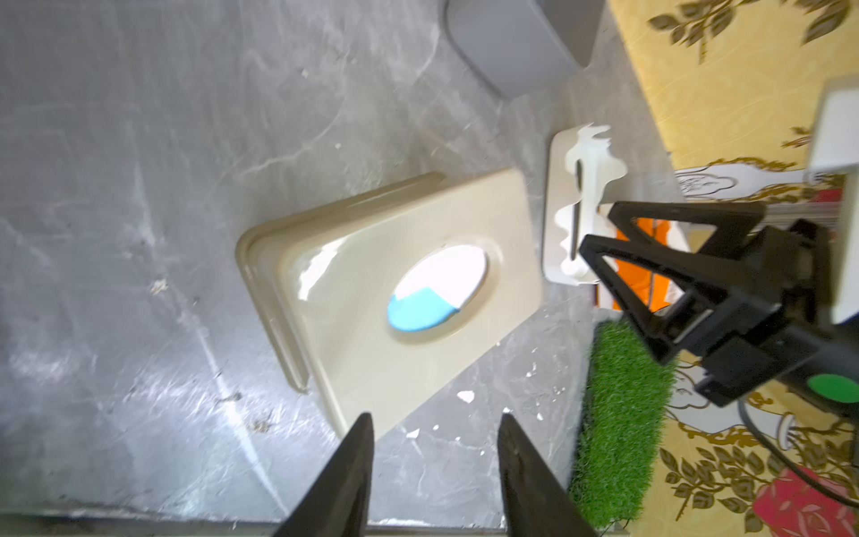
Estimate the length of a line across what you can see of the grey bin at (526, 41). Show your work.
Real size ≈ 12.3 cm
Opposite edges: (458, 49), (592, 49)
Size in the image = 592 − 458 = 134 px
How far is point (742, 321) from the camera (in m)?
0.14
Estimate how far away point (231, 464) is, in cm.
20.6
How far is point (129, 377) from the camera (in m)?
0.17
